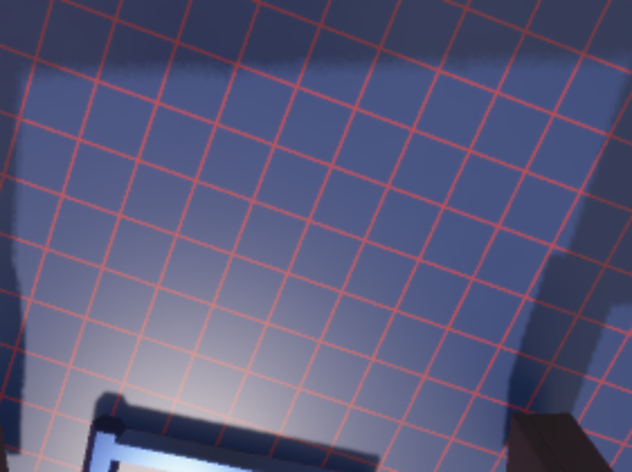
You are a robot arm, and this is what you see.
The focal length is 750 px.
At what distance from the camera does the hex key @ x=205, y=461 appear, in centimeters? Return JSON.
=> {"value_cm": 13.1}
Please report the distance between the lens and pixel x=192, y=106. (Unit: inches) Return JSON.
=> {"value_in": 4.6}
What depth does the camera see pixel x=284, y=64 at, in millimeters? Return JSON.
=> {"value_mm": 116}
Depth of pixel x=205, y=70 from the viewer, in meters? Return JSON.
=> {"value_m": 0.115}
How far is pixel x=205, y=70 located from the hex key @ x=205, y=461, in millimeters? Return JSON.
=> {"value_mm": 67}
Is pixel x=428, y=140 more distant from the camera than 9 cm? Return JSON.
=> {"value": true}
